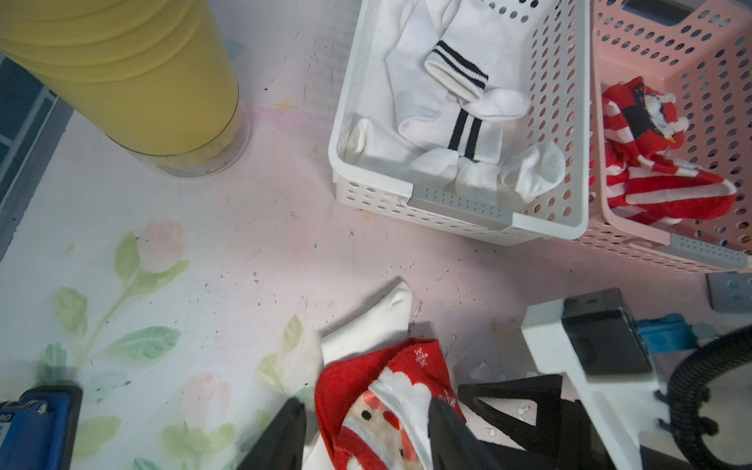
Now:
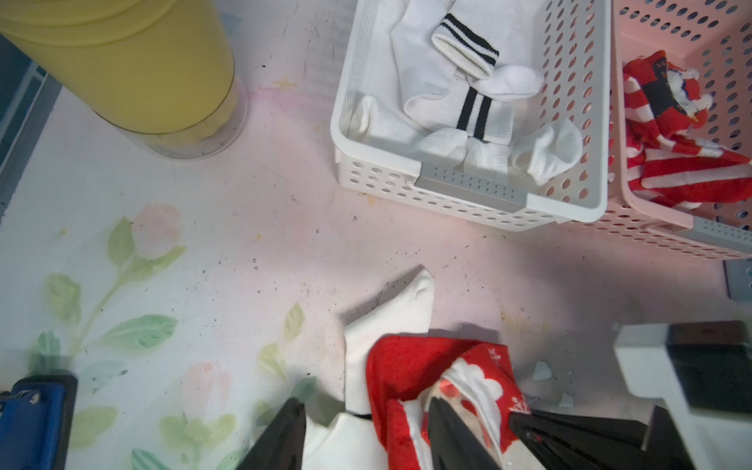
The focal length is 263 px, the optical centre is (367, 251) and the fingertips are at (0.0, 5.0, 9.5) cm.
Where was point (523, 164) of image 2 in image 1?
[511, 182]
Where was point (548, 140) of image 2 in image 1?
[534, 161]
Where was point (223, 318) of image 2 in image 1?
[224, 330]
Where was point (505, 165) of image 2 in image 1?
[494, 183]
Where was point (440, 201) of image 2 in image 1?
[432, 218]
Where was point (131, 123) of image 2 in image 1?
[140, 146]
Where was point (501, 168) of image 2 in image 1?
[491, 185]
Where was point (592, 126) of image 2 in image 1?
[574, 148]
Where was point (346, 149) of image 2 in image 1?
[341, 171]
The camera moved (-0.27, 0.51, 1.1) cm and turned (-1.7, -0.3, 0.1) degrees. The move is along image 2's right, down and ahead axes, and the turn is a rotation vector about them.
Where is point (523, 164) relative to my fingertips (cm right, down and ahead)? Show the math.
In image 1: (511, 182)
Lens distortion: small
With the camera's turn undone = (511, 182) rotated by (1.7, 0.3, -0.1) degrees = (514, 173)
Parallax in x = 514 - 523 = -9 px, too small to triangulate
Depth by eye ≈ 24.1 cm
Right of the camera ≈ 14.4 cm
Down from the camera ≈ -7.5 cm
From the fingertips = (right, down, depth) - fingertips = (14.4, -7.5, 24.1) - (0.0, 5.0, 9.5) = (14.4, -12.5, 14.6) cm
Would closing now pinch that exact spot? no
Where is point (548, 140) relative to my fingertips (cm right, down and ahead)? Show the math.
In image 1: (534, 161)
Lens distortion: small, but non-square pixels can throw off triangulation
Depth by eye ≈ 23.7 cm
Right of the camera ≈ 16.3 cm
Down from the camera ≈ -9.4 cm
From the fingertips = (right, down, depth) - fingertips = (16.3, -9.4, 23.7) - (0.0, 5.0, 9.5) = (16.3, -14.4, 14.2) cm
Would closing now pinch that exact spot? no
